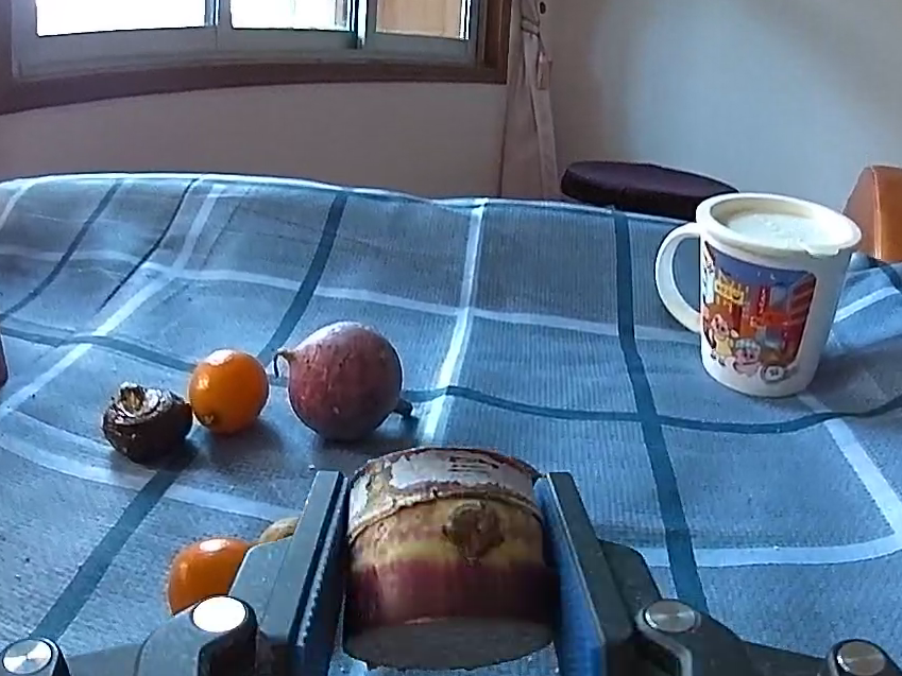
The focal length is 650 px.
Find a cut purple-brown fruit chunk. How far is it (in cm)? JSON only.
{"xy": [447, 578], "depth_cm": 8.7}
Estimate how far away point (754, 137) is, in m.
2.140
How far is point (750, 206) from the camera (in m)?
0.363
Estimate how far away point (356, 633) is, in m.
0.090
